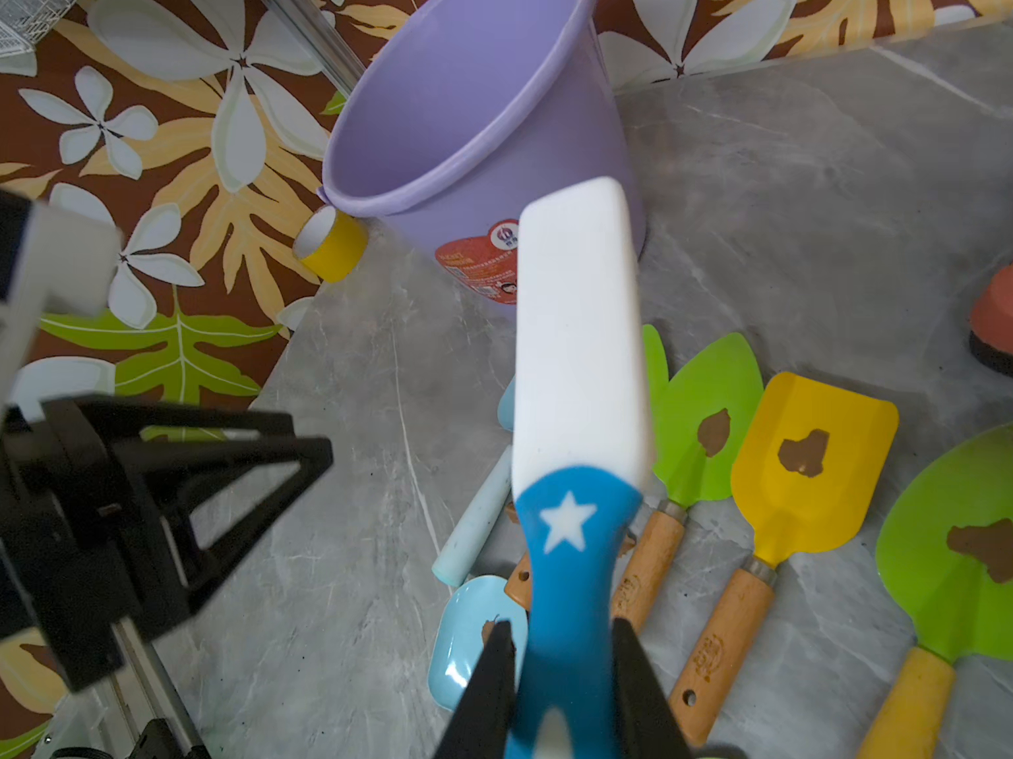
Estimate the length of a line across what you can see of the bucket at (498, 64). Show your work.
Actual size: about 19.8 cm
Opposite edges: (323, 187), (618, 117)
Size in pixels = sqrt((618 - 323)^2 + (187 - 117)^2) = 303 px
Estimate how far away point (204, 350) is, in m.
0.58
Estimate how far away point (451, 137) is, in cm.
37.9
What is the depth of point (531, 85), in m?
0.22
